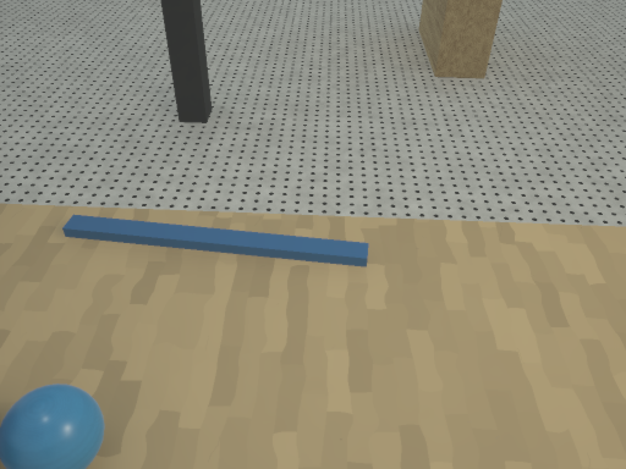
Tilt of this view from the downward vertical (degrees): 51
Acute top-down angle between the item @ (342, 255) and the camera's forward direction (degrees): 84
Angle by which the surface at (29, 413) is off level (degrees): 11
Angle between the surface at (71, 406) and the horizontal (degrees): 35
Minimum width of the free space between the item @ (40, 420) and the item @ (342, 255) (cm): 13.4
